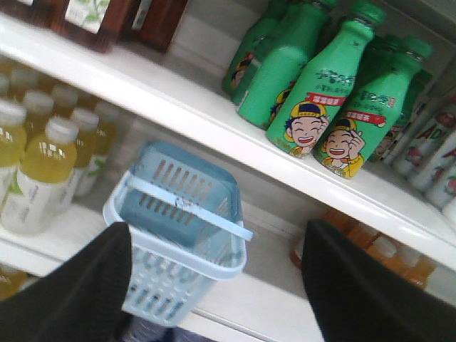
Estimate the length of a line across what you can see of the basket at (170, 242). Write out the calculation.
Real size ~ 28.8 cm
Edge pixels: (135, 315), (209, 163)
Size in pixels = sqrt((209 - 135)**2 + (315 - 163)**2) = 169 px
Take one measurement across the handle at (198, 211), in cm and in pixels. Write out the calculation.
Real size ~ 17.1 cm
Edge pixels: (128, 179), (252, 236)
Size in pixels = sqrt((252 - 128)**2 + (236 - 179)**2) = 136 px
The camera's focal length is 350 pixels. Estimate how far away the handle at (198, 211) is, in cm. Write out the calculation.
Depth = focal length * real size / size in pixels = 350 * 17.1 / 136 = 44.0 cm
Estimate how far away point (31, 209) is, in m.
0.487
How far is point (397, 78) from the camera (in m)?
0.468
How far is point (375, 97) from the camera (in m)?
0.471
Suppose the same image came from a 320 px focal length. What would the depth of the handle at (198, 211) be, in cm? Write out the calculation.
Depth = focal length * real size / size in pixels = 320 * 17.1 / 136 = 40.2 cm
